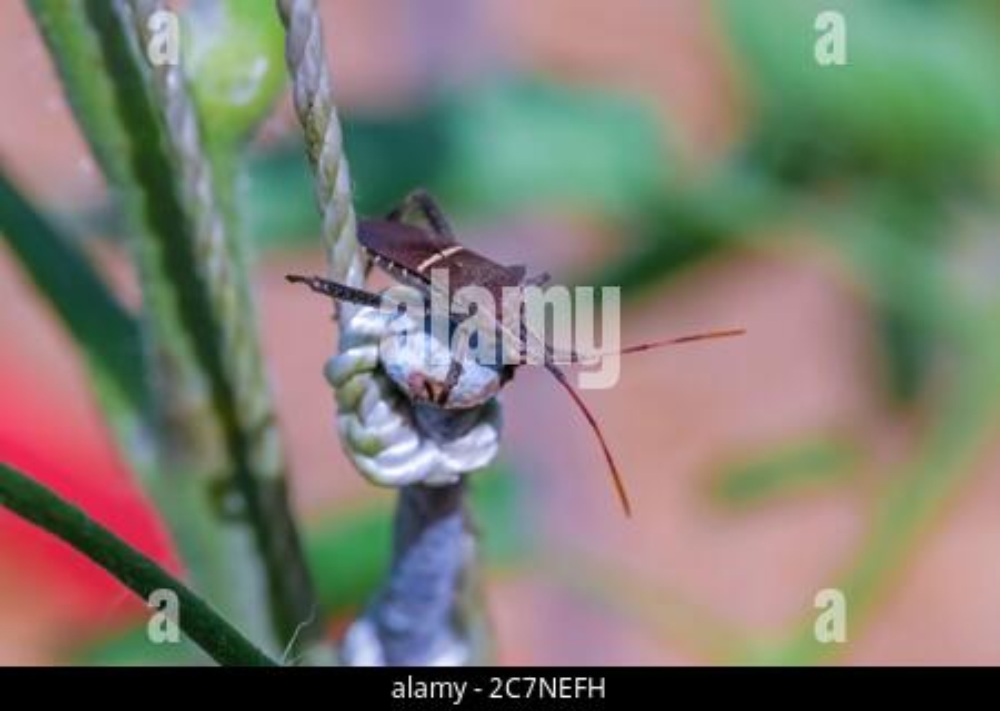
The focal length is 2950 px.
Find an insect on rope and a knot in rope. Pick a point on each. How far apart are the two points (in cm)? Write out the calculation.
Insect on rope: at (470, 272), depth ≈ 23.2 cm
Knot in rope: at (401, 405), depth ≈ 22.4 cm
Gap across the image ≈ 1.2 cm
Depth gap = 23.2 − 22.4 = 0.8 cm
Distance = √(gap across the image² + depth gap²) = √(1.2² + 0.8²) = 1.4 cm
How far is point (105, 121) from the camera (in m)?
0.238
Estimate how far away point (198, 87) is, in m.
0.242
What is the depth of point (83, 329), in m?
0.256
